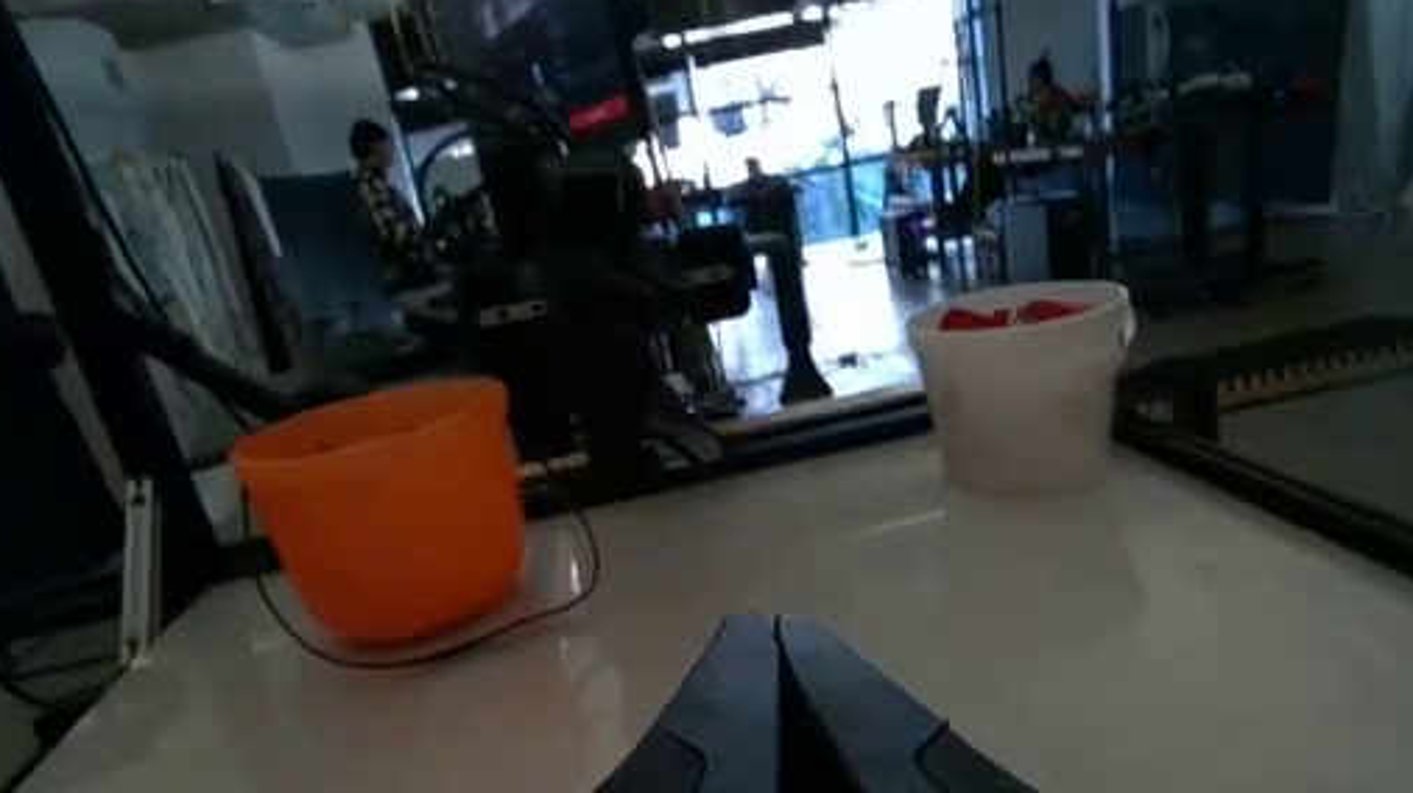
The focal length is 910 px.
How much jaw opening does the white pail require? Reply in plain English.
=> 11.7 cm wide.
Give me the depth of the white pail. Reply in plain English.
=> Estimated at 56.8 cm.
